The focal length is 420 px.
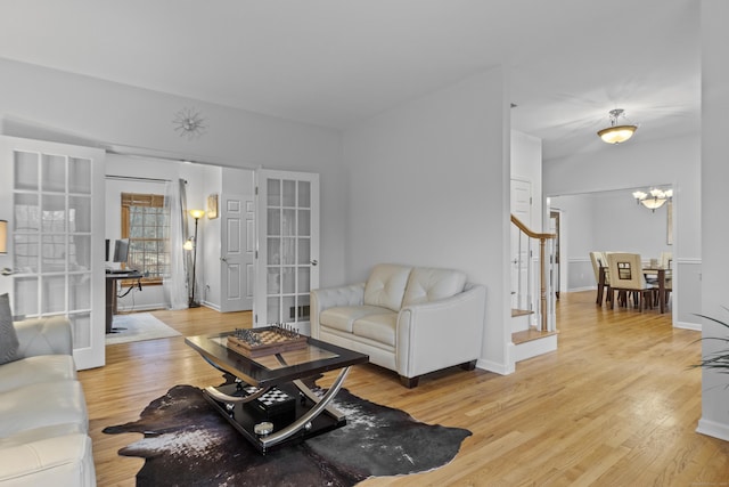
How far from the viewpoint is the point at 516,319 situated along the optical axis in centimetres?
458

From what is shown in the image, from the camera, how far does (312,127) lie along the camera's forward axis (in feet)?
17.8

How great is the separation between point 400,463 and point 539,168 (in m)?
5.16

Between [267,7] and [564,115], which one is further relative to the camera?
[564,115]

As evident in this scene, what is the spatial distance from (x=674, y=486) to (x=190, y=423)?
2.61m

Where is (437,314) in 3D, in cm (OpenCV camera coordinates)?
(59, 57, 334)

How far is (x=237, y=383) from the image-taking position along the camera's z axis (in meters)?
3.00

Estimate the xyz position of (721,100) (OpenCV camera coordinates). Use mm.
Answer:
(2103, -839, 2455)

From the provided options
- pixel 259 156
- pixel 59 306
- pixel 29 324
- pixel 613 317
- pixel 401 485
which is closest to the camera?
pixel 401 485

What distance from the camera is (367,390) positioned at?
3.22 meters

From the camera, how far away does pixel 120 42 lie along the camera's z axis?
322cm

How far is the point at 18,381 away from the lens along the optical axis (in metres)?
2.05

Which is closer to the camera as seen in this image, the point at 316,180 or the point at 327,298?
the point at 327,298

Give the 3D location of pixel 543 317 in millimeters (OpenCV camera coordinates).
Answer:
(1922, 793, 4465)

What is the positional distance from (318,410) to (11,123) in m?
3.58

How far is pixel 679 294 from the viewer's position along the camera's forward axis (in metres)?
5.75

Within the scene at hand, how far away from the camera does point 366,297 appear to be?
4.61 metres

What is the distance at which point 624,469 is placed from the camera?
210 cm

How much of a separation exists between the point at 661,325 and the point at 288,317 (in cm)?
516

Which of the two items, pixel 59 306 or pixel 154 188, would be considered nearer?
pixel 59 306

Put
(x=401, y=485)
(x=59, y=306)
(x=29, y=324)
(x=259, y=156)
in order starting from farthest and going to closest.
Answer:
(x=259, y=156) → (x=59, y=306) → (x=29, y=324) → (x=401, y=485)

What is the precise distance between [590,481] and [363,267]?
3.65 m

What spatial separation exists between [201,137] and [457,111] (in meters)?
2.71
